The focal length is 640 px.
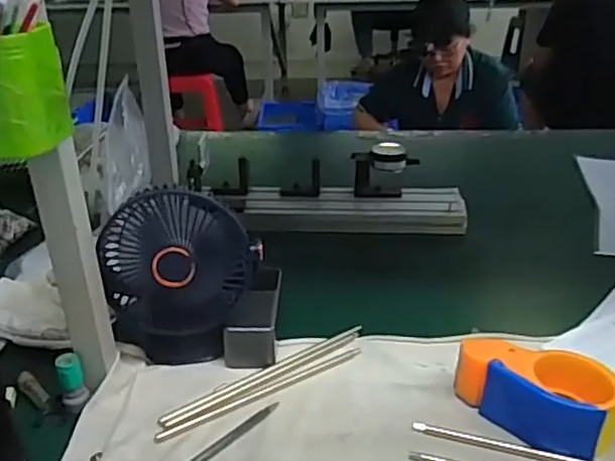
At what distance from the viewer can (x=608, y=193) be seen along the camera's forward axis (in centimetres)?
106.2

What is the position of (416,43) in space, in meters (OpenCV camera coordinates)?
(0.367, -0.628, 2.152)

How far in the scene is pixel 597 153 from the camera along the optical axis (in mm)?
1241

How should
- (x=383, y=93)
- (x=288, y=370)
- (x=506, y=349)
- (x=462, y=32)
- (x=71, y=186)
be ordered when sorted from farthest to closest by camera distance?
(x=383, y=93), (x=462, y=32), (x=288, y=370), (x=506, y=349), (x=71, y=186)

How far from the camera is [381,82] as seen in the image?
2.304m

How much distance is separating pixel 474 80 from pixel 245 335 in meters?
1.759

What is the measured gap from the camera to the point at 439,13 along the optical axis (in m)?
2.098

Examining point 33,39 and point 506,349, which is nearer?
point 33,39

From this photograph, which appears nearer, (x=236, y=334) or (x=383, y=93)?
(x=236, y=334)

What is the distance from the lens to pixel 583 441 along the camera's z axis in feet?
1.809

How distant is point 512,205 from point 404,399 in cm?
49.7

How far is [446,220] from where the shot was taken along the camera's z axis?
935 millimetres

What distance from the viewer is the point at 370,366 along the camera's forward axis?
26.30 inches

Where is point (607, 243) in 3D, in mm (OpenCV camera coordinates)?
(426, 18, 911)

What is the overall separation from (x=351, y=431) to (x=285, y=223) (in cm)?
42.1

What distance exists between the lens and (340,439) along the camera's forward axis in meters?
0.580

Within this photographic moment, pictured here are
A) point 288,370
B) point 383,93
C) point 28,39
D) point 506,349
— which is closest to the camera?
point 28,39

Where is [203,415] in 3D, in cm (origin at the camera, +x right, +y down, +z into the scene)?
(-9.9, 17.6, 61.0)

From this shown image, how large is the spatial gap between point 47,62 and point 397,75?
1923mm

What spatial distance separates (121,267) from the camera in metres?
0.654

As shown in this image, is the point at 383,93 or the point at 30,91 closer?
the point at 30,91

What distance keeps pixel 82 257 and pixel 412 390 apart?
33.9 cm

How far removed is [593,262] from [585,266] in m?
0.013
